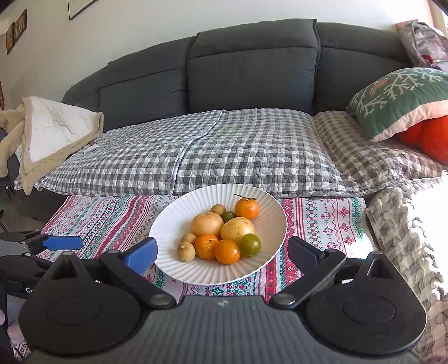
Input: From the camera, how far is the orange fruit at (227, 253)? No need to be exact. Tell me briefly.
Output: The camera is separated from the orange fruit at (227, 253) by 26 cm.
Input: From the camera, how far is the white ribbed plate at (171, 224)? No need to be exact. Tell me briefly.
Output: The camera is separated from the white ribbed plate at (171, 224) by 35 cm.
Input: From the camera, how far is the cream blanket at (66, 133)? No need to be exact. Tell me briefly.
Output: The camera is separated from the cream blanket at (66, 133) by 98 cm.
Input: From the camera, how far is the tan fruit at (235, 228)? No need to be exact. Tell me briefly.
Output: The camera is separated from the tan fruit at (235, 228) by 29 cm.
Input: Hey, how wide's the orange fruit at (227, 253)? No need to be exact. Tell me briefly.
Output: The span of the orange fruit at (227, 253) from edge to edge is 3 cm.
